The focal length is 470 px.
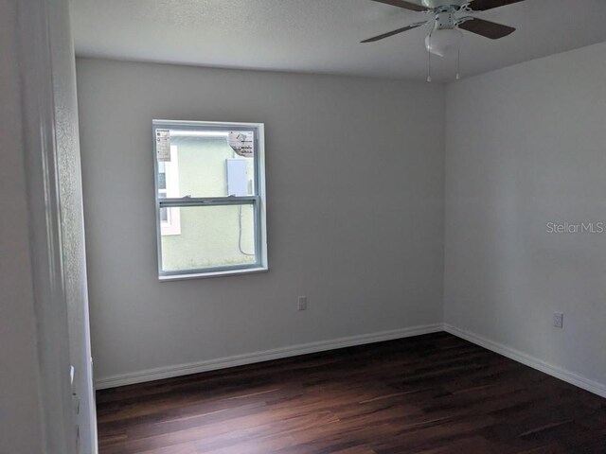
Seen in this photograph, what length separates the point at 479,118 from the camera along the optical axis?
4.21 m

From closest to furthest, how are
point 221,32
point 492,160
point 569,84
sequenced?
point 221,32
point 569,84
point 492,160

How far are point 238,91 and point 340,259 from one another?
1704 millimetres

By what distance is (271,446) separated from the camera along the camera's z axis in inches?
109

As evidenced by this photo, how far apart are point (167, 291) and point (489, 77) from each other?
325cm

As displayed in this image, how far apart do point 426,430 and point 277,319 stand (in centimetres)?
160

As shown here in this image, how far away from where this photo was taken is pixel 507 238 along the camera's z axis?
4.01 m

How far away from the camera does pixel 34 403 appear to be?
452 mm

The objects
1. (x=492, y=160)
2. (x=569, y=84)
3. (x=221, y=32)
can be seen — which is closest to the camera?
(x=221, y=32)

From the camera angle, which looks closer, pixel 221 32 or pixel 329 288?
pixel 221 32

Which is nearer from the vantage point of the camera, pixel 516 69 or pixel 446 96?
pixel 516 69

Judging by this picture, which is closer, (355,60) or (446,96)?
(355,60)

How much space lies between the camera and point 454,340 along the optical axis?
14.7 feet

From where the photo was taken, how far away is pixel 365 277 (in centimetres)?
439

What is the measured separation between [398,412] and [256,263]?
5.50ft

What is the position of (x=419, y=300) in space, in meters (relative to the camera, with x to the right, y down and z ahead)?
(1.16, 0.73, 4.66)

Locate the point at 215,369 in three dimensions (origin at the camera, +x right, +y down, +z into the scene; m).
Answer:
(-0.72, 1.17, 3.88)

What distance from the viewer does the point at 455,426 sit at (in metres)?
2.96

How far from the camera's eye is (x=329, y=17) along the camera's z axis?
8.46 ft

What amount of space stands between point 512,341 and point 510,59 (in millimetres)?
2312

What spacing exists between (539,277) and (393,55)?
208 cm

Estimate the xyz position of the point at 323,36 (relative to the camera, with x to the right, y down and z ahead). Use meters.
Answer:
(0.13, -1.19, 2.93)

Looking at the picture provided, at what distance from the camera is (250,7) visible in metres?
2.40
